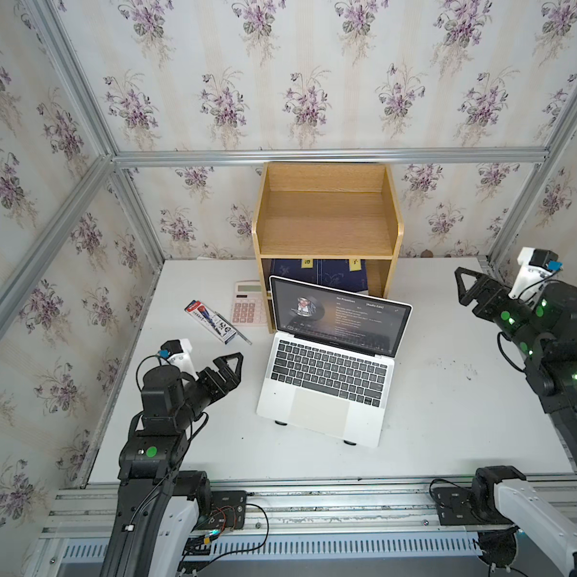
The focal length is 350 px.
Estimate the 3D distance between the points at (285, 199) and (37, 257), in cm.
55.5
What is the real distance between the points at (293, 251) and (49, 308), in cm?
54.5
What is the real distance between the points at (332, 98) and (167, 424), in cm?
81.9
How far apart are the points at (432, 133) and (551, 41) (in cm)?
30.0
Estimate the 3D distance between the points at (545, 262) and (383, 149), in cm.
57.6
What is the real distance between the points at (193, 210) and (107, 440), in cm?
68.9
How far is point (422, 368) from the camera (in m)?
0.964
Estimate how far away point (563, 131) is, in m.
0.907
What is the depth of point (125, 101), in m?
0.871
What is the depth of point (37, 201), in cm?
72.9
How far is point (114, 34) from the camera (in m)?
0.764
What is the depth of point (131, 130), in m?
0.928
